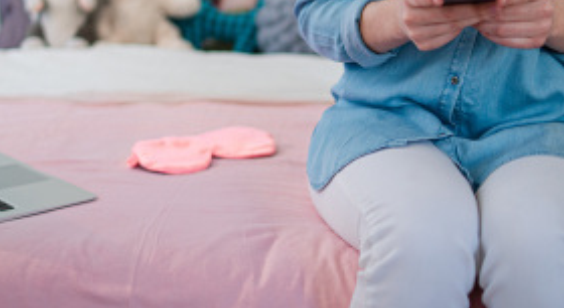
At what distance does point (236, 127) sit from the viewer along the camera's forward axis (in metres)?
1.68

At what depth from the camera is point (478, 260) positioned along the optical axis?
1.02 meters

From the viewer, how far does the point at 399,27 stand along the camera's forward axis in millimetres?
1103

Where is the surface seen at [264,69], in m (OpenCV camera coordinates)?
(-0.04, -0.18, 2.15)

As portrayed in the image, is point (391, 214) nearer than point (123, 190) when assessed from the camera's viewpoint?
Yes

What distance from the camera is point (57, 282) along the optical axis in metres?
1.12

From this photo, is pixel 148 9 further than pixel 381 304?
Yes

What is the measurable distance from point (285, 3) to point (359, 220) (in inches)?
52.7

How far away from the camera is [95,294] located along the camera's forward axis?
1108 millimetres

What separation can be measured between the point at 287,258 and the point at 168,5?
55.7 inches

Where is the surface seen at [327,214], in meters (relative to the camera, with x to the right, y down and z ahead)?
(0.05, 0.07, 1.18)

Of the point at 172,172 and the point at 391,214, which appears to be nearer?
the point at 391,214

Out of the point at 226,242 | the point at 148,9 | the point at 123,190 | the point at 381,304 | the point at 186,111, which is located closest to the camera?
the point at 381,304

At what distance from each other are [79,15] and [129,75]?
383 mm

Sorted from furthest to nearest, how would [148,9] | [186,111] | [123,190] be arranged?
[148,9], [186,111], [123,190]

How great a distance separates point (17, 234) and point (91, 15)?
4.33 ft

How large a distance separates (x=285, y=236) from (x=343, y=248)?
0.08 meters

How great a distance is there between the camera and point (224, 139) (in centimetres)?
159

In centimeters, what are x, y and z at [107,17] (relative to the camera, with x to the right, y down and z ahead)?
(-42, -33, 244)

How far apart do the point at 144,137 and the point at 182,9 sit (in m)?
0.80

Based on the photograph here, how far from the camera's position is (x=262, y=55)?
92.7 inches

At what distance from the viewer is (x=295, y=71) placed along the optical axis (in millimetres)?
2137

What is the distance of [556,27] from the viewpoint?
44.0 inches
